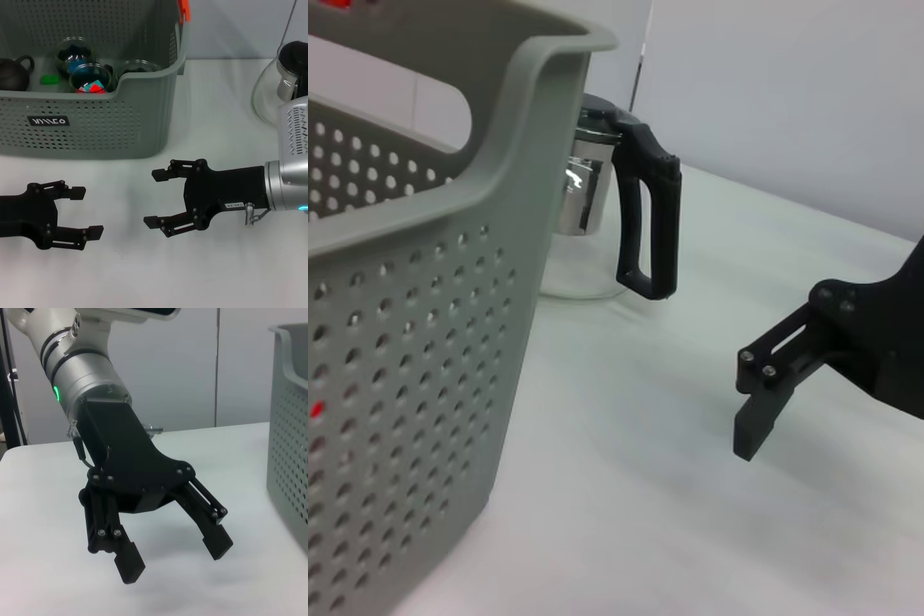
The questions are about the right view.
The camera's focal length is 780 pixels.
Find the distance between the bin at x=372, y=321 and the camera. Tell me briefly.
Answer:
The depth is 7.6 inches.
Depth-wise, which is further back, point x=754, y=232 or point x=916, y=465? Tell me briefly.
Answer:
Looks like point x=754, y=232.
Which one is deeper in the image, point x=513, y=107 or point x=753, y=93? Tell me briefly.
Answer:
Point x=753, y=93 lies farther out.
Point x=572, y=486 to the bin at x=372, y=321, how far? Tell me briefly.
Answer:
I get 6.9 inches.
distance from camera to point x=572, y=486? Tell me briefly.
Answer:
Roughly 13.7 inches from the viewpoint.
